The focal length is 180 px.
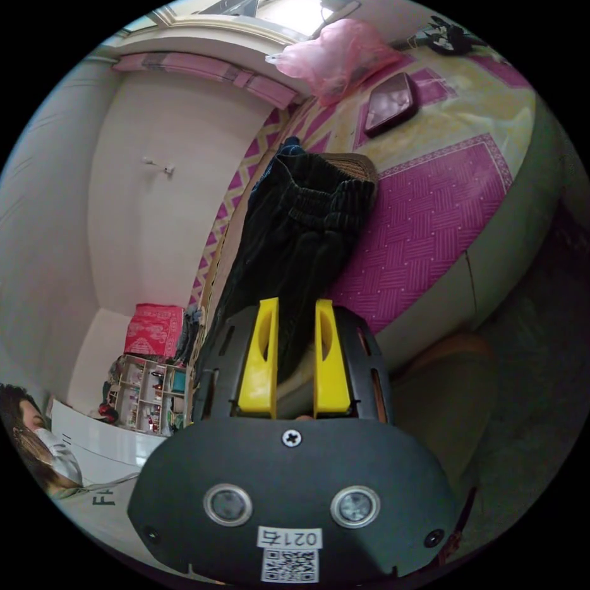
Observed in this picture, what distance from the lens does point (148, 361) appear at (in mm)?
2543

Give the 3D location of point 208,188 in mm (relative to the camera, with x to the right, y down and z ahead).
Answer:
(-1074, -1333, 1881)

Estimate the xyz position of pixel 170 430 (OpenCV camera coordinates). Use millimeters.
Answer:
(-2112, 2244, 2043)

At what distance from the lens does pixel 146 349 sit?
8.032 ft

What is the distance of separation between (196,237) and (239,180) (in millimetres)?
1010

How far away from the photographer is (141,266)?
91.75 inches

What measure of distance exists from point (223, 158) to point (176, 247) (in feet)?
4.71

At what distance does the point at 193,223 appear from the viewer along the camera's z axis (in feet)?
7.03

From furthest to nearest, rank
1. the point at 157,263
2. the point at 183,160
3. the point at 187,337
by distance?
the point at 157,263 → the point at 183,160 → the point at 187,337

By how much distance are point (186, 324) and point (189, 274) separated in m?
2.02

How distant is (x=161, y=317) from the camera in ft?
9.37

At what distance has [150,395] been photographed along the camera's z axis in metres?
2.25

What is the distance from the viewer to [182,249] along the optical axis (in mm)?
2370

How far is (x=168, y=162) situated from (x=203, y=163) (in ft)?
1.47

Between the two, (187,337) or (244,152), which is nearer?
(187,337)

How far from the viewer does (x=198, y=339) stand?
42.61 inches

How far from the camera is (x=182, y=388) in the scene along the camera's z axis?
2608 millimetres

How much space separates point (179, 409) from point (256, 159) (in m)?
3.93

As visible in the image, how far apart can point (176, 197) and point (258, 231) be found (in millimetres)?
2280

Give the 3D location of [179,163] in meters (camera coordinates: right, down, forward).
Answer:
(-1.376, -1.579, 1.558)

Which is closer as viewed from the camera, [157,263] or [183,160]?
[183,160]

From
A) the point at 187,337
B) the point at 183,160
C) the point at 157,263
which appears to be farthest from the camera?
the point at 157,263
